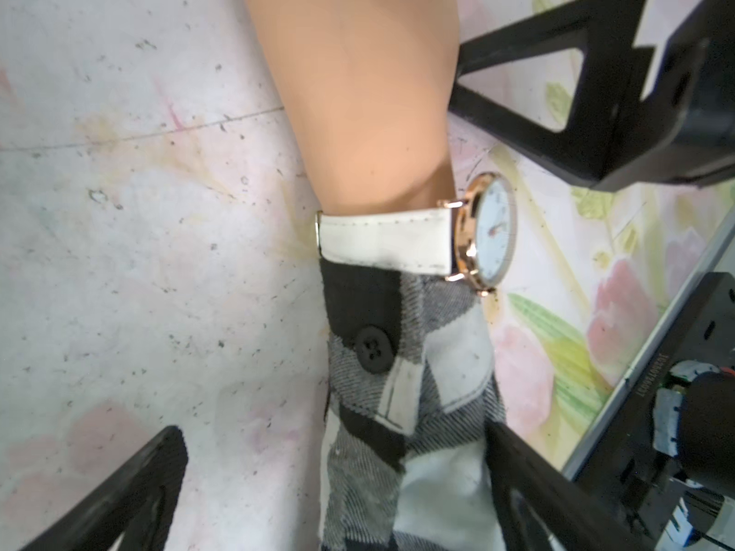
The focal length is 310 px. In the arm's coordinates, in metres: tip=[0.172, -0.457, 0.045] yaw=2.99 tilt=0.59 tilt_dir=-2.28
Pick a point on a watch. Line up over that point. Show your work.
Watch: at (489, 233)
Going straight down, the gripper lands at: (304, 397)
Offset right in the image ≈ 0.037 m
Offset up in the image ≈ 0.059 m
Image right, in the arm's axes = (cos(yaw), sin(yaw)) = (cos(2.99), sin(2.99)) = (-0.989, 0.151)
Image up, in the arm's axes = (-sin(yaw), cos(yaw)) = (-0.151, -0.989)
Move = offset right × image right + offset up × image up = 0.037 × (-0.989, 0.151) + 0.059 × (-0.151, -0.989) = (-0.046, -0.053) m
Target = tip + move = (0.172, -0.457) + (-0.046, -0.053) = (0.126, -0.510) m
Length of the move = √((-0.046)² + (-0.053)²) = 0.070 m
Lined up to begin with (within 0.02 m)? 0.070 ≥ 0.02, so no
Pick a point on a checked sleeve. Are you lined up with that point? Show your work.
Checked sleeve: at (414, 381)
Going straight down, the gripper lands at: (304, 397)
Offset right in the image ≈ 0.017 m
Offset up in the image ≈ 0.021 m
Image right, in the arm's axes = (cos(yaw), sin(yaw)) = (cos(2.99), sin(2.99)) = (-0.989, 0.151)
Image up, in the arm's axes = (-sin(yaw), cos(yaw)) = (-0.151, -0.989)
Move = offset right × image right + offset up × image up = 0.017 × (-0.989, 0.151) + 0.021 × (-0.151, -0.989) = (-0.020, -0.018) m
Target = tip + move = (0.172, -0.457) + (-0.020, -0.018) = (0.152, -0.475) m
Length of the move = √((-0.020)² + (-0.018)²) = 0.027 m
Lined up (within 0.02 m)? 0.027 ≥ 0.02, so no
